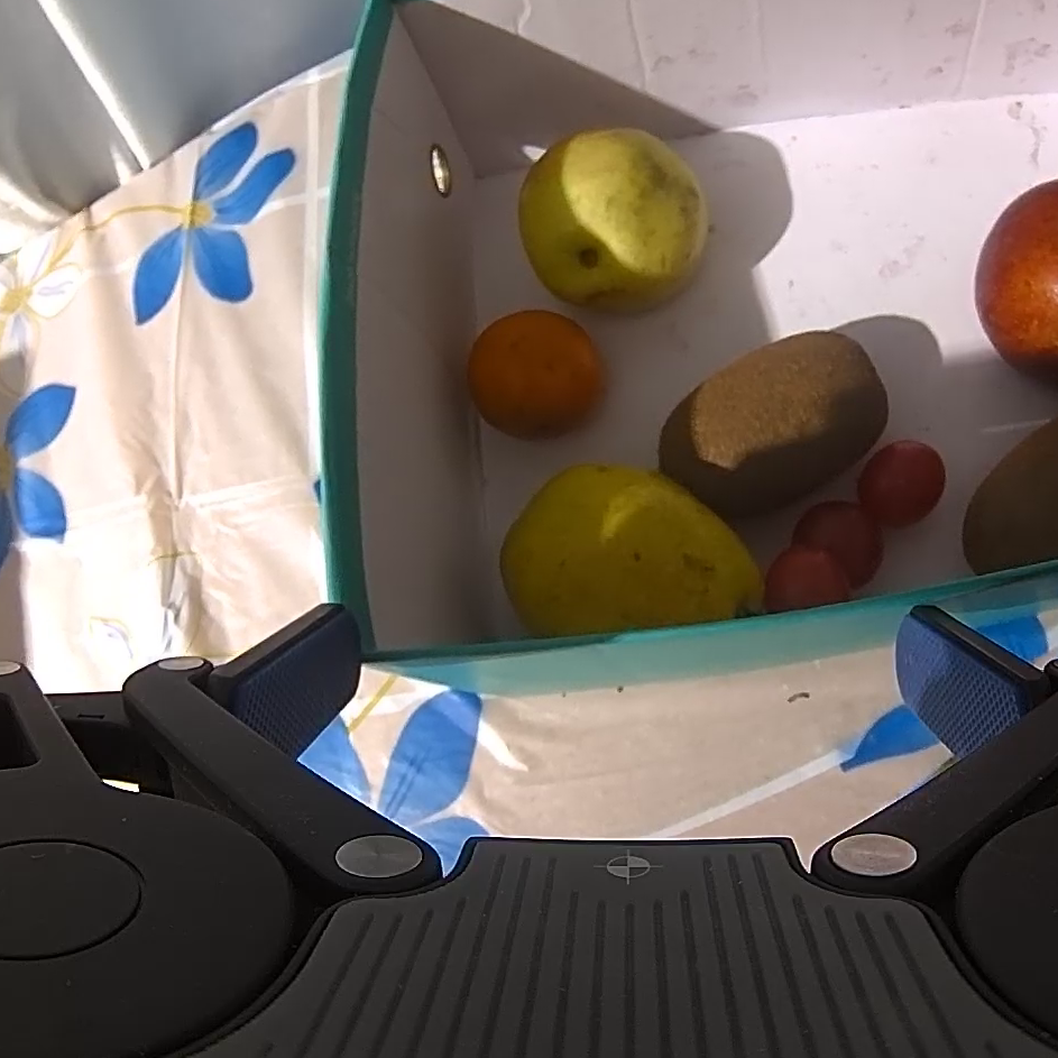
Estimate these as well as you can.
Q1. How wide is the tangerine where the fingers would close on it?
a: 6.1 centimeters b: 12.7 centimeters c: 4.2 centimeters d: 8.8 centimeters
A1. c

Q2. I need to know which is nearer the camera, the teal box or the cherry tomato at 905,476.
a: the cherry tomato b: the teal box
A2. a

